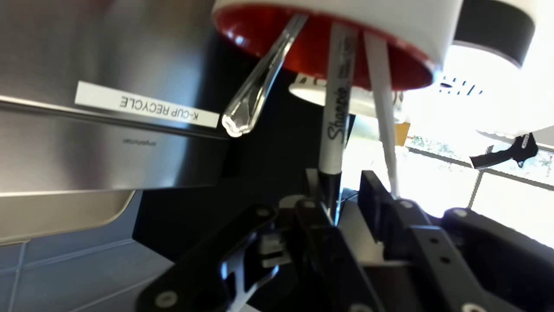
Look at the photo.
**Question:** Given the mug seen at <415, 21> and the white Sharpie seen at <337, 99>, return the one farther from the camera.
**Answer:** Depth comparison of the mug seen at <415, 21> and the white Sharpie seen at <337, 99>: the farther is the white Sharpie.

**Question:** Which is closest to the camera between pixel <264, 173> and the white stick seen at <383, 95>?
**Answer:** Between pixel <264, 173> and the white stick seen at <383, 95>, the lens is nearest to the white stick seen at <383, 95>.

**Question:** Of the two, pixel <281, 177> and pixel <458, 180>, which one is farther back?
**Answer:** Seen from the camera, of pixel <281, 177> and pixel <458, 180> the further one is pixel <458, 180>.

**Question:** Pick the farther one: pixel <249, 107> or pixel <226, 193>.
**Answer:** Of pixel <249, 107> and pixel <226, 193>, the one sitting further away is pixel <226, 193>.

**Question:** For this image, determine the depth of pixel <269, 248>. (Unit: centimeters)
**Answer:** Measured from the camera, pixel <269, 248> is 12 cm away.

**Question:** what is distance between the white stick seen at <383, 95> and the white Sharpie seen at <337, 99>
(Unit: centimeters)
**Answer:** The distance separating the white stick seen at <383, 95> and the white Sharpie seen at <337, 99> is roughly 2 cm.

